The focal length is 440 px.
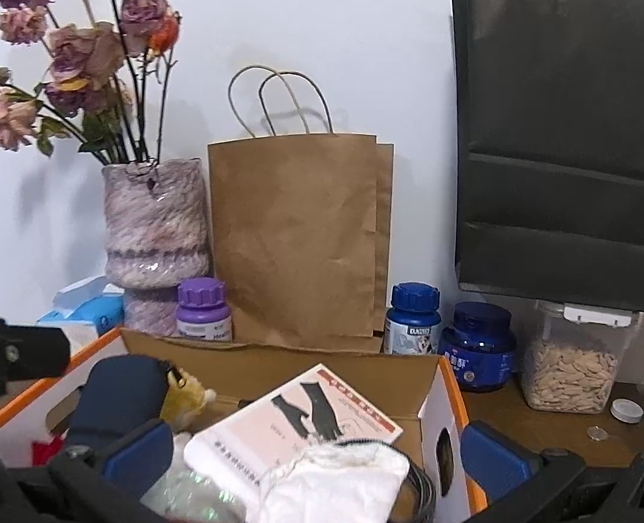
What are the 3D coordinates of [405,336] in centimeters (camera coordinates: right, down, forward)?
(9.1, 8.0, 46.9)

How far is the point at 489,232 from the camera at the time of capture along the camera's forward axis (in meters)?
0.382

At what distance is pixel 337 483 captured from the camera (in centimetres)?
24.2

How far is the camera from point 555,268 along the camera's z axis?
368mm

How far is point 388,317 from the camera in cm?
48.6

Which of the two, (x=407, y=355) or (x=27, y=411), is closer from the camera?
(x=27, y=411)

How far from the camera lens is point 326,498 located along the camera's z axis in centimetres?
23.0

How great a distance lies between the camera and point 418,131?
0.490m

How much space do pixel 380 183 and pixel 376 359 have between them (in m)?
0.198

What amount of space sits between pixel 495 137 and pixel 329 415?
11.06 inches

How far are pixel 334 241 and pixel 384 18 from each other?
0.278m

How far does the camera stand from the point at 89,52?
351 millimetres

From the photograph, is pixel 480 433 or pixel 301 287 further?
pixel 301 287

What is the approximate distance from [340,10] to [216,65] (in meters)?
0.174

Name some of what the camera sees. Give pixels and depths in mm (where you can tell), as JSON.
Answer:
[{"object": "iridescent film", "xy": [192, 497]}, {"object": "white crumpled cloth", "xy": [335, 491], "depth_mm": 235}]

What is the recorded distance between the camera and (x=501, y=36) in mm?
353

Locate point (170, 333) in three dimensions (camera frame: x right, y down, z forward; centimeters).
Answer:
(-18.3, 8.4, 51.0)

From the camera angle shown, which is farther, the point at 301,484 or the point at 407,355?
the point at 407,355
